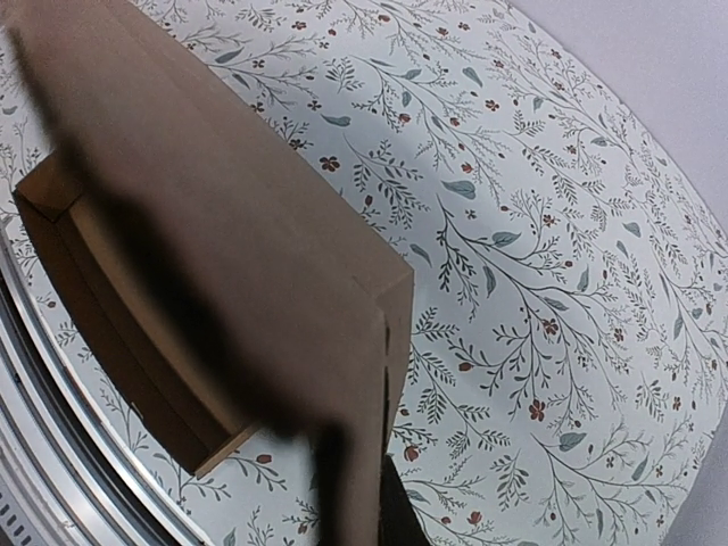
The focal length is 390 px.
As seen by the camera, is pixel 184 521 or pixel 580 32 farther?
pixel 580 32

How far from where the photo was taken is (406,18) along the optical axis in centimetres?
41.0

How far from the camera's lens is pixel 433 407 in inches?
11.09

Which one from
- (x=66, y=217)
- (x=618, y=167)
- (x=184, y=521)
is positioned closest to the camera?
(x=184, y=521)

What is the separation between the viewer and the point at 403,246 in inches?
12.46

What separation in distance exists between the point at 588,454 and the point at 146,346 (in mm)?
383

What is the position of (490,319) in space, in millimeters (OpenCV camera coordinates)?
(104, 40, 311)

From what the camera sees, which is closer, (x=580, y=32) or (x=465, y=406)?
(x=465, y=406)

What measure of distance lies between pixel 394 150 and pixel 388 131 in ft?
0.074

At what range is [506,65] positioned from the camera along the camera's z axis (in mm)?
415

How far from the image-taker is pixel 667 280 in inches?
14.39

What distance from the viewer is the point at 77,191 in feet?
0.825

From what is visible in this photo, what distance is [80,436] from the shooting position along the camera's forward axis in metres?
0.228

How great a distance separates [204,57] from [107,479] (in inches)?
15.97

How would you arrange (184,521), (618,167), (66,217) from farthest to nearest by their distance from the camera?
1. (618,167)
2. (66,217)
3. (184,521)

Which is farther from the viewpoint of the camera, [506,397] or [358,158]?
[358,158]

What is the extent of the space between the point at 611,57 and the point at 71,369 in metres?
0.719

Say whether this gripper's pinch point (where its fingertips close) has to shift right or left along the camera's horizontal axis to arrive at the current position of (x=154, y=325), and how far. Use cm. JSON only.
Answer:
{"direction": "left", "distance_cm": 15.3}

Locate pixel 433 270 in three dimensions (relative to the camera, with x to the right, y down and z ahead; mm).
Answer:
(56, -1, 315)

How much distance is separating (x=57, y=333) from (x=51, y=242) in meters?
0.074

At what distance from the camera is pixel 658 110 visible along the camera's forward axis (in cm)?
41.3

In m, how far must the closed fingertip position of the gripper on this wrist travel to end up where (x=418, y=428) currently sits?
0.197

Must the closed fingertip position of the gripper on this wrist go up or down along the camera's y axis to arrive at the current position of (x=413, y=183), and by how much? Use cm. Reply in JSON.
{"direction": "up", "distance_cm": 13.0}

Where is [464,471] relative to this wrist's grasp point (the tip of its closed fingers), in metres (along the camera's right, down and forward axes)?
(0.076, 0.105, 0.177)

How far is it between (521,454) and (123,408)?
318mm

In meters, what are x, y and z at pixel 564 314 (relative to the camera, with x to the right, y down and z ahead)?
(0.184, 0.040, 0.325)

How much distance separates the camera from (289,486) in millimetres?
247
